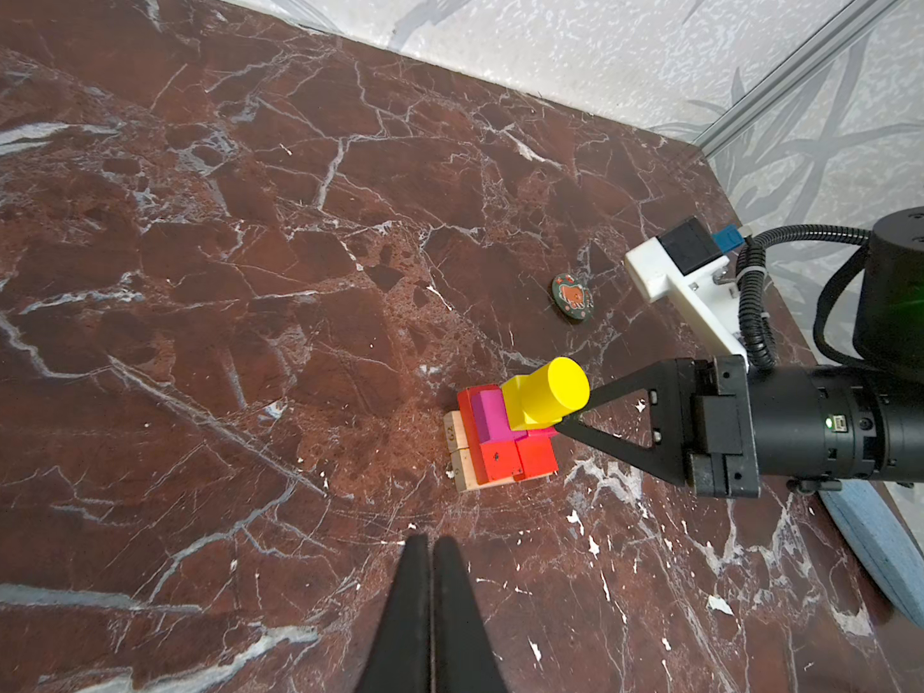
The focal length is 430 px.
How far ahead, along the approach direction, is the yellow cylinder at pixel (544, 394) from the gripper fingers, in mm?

The approach-axis offset between the TCP and the yellow cylinder at pixel (544, 394) is 143 millimeters.

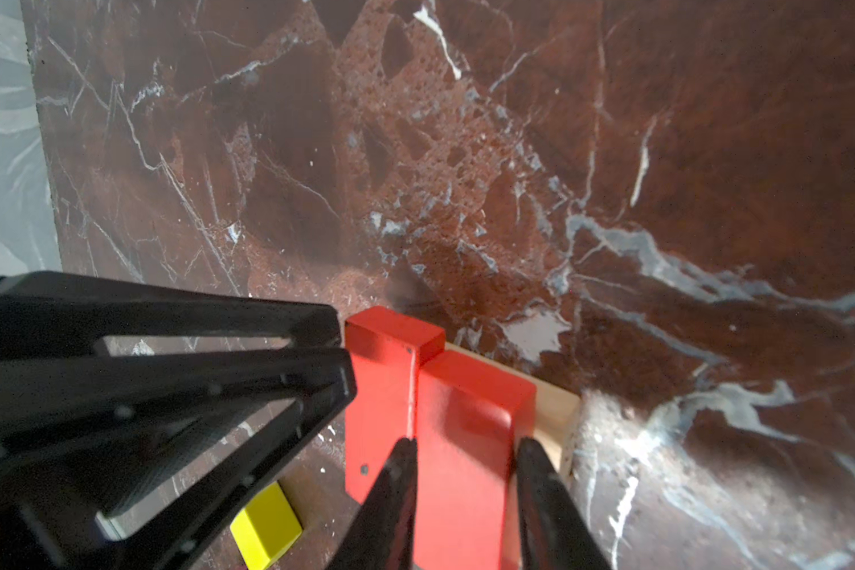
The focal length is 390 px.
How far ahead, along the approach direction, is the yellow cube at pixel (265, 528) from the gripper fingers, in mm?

The approach-axis offset between the TCP and the yellow cube at pixel (265, 528) is 55 millimeters.

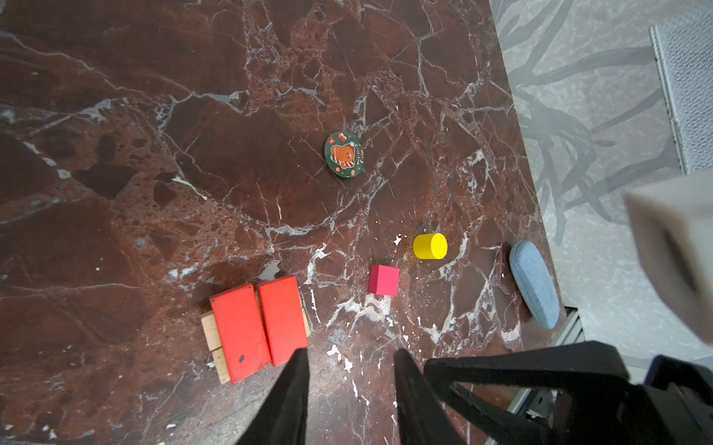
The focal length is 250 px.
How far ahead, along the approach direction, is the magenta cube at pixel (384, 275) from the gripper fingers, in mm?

The approach-axis offset between the TCP and the magenta cube at pixel (384, 275) is 161 millimeters.

